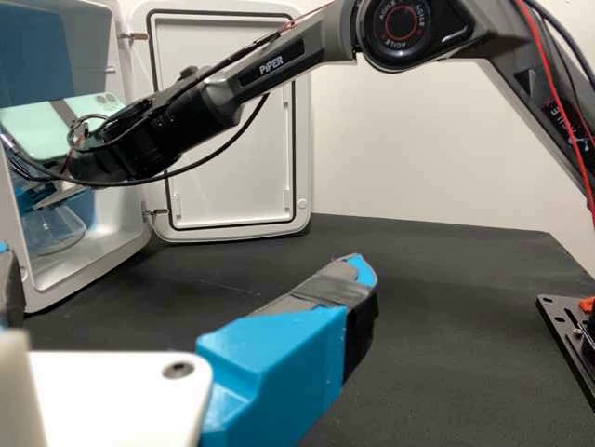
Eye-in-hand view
How much farther the point at (232, 244) is than the point at (528, 353) from the camera: 27.5 centimeters.
Between the point at (335, 107) and the point at (152, 196), the one that comes first in depth is the point at (152, 196).
In this image, the depth of the point at (397, 236) is roughly 73.3 centimeters.
The scene depth at the point at (454, 352) is 41.9 centimeters.
Seen from the camera, the point at (242, 250) lies at a depth of 67.2 centimeters.
Measured in 3D, the distance from the point at (242, 250) to the point at (397, 236) is 27.4 centimeters.
The point at (528, 353) and the point at (232, 244) sit about 44.4 centimeters from each other.
